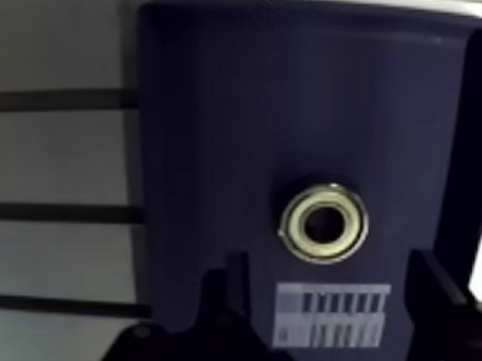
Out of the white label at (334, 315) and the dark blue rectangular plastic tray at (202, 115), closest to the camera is the dark blue rectangular plastic tray.
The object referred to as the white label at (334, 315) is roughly 0.051 meters long.
